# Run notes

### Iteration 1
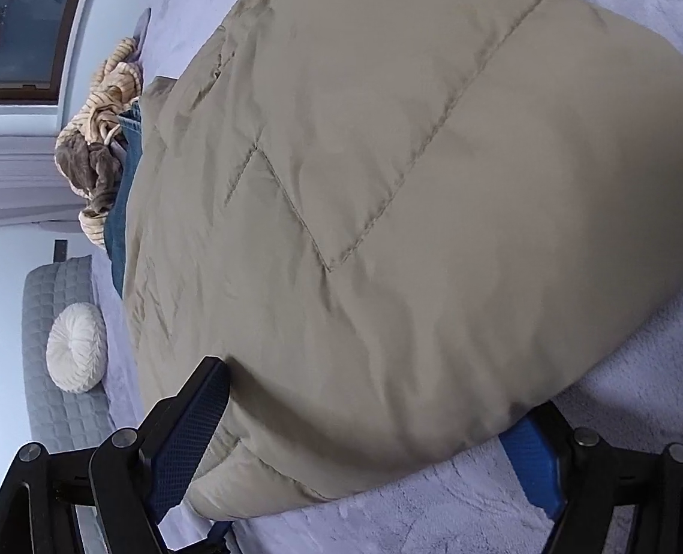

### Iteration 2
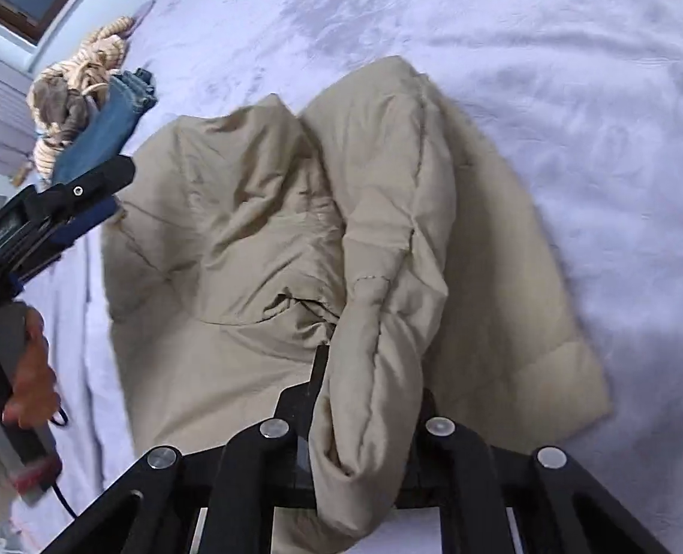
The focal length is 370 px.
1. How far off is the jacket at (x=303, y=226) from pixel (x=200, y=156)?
9.5 centimetres
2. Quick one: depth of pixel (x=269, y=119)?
21.2 centimetres
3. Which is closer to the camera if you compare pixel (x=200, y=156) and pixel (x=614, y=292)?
pixel (x=614, y=292)
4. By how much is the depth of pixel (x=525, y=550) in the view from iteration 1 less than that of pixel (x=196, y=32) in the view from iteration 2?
55.0 centimetres
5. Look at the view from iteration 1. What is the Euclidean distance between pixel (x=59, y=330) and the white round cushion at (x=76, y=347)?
18.2 centimetres
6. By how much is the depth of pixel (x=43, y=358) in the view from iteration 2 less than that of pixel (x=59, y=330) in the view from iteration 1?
103.9 centimetres
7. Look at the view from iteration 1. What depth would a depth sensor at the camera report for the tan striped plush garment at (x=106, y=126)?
70.7 centimetres
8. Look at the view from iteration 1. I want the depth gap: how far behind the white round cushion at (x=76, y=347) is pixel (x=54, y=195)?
52.7 centimetres
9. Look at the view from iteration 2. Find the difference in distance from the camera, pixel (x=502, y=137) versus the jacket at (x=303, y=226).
5.4 centimetres
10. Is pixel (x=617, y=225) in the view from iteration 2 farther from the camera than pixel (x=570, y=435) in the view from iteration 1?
yep
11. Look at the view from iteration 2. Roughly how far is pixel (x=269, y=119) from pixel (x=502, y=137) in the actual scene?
17.3 centimetres
